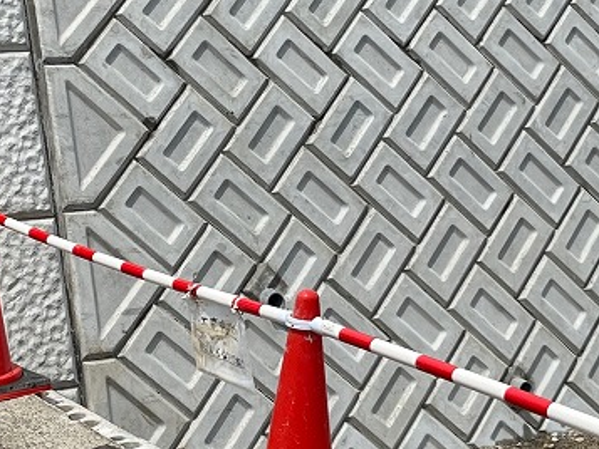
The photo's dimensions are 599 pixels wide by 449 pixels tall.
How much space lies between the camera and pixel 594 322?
905cm

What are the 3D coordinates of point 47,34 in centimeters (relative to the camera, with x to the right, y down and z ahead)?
(-124, -94, 710)

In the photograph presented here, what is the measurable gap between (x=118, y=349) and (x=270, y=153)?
1.37 m

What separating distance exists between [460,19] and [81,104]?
2510mm

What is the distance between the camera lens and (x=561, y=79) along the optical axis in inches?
350

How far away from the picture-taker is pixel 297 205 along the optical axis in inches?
311

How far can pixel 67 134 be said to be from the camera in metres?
7.13

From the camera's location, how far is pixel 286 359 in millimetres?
4406

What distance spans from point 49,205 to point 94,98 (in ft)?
1.94

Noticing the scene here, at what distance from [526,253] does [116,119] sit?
2804 millimetres

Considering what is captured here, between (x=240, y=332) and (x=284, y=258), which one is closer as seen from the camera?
(x=240, y=332)

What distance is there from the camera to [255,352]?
7777 millimetres

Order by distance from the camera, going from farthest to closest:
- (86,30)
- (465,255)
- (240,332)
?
(465,255), (86,30), (240,332)

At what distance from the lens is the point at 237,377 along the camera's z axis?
4899 millimetres

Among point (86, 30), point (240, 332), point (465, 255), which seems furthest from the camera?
point (465, 255)

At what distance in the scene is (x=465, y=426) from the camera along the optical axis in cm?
855

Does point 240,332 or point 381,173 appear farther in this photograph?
point 381,173

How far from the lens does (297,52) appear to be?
791 cm

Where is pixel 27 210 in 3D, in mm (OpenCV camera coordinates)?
(-1322, -70, 7021)

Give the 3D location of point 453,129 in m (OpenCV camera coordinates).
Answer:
(0.91, -0.56, 8.45)

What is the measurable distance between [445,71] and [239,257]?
175 centimetres

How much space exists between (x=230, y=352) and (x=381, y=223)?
11.1 feet

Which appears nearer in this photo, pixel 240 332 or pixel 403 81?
pixel 240 332
